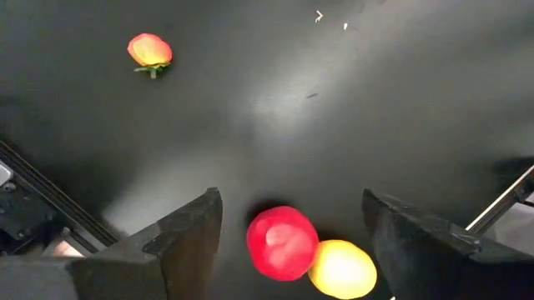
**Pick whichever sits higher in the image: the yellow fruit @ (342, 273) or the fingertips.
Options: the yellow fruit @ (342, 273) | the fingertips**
the fingertips

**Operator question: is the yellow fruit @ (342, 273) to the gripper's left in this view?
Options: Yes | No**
No

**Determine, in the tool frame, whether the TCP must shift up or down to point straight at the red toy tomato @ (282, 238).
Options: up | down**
down

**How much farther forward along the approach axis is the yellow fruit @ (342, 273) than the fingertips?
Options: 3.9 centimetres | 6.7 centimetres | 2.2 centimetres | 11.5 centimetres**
11.5 centimetres

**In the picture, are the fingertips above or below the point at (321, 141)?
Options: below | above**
below

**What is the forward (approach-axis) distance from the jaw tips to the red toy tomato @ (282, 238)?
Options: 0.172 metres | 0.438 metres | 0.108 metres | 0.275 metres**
0.108 metres

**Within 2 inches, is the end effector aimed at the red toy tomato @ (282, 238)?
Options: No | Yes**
No

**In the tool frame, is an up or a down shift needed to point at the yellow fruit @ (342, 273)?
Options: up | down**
down

